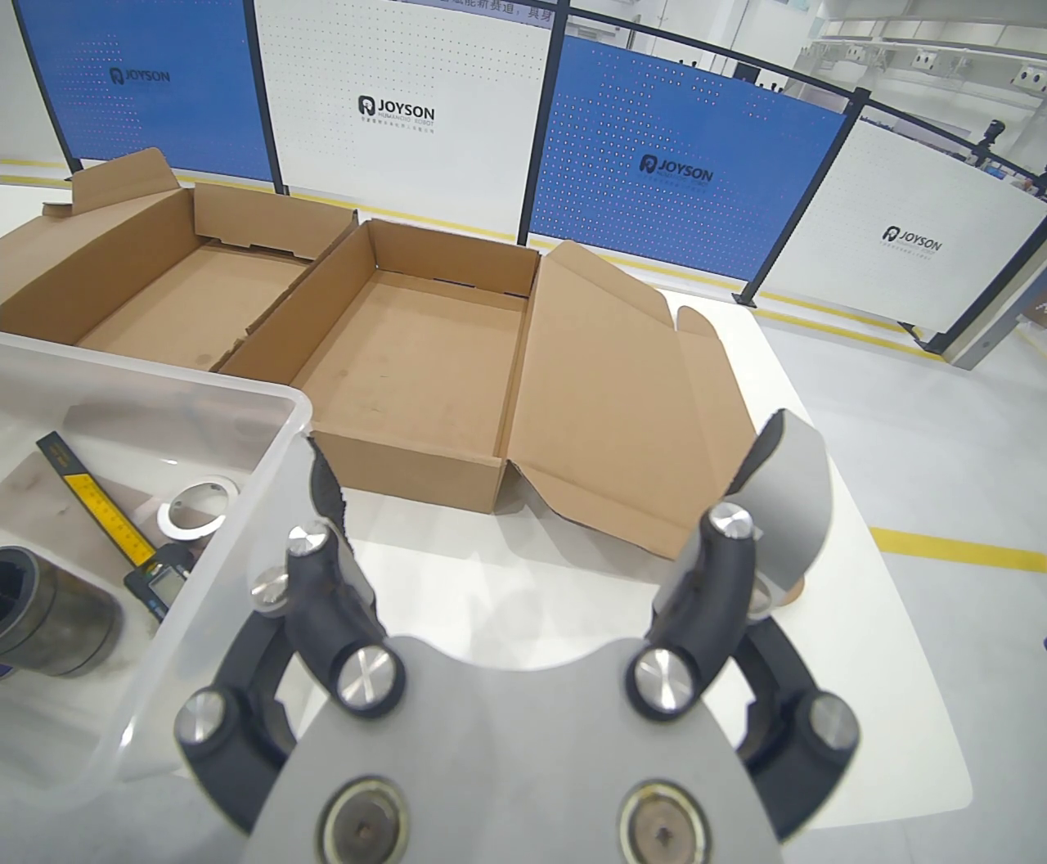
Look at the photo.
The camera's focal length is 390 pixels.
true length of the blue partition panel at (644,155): 1368 millimeters
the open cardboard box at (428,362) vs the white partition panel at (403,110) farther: The white partition panel
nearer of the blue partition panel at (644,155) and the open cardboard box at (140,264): The open cardboard box
